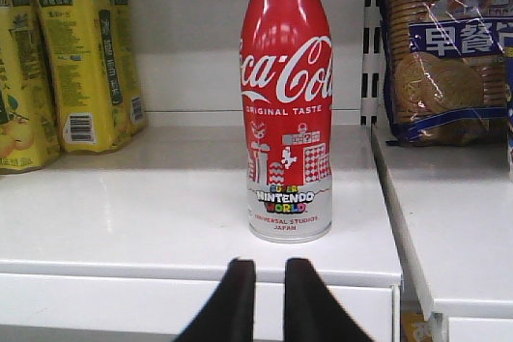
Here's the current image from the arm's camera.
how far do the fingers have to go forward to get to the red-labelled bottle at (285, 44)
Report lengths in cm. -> Approximately 14.8 cm
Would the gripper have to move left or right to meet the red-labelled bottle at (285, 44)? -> Right
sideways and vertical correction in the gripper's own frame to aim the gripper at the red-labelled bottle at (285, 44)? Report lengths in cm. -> Right: 1.0 cm, up: 4.5 cm
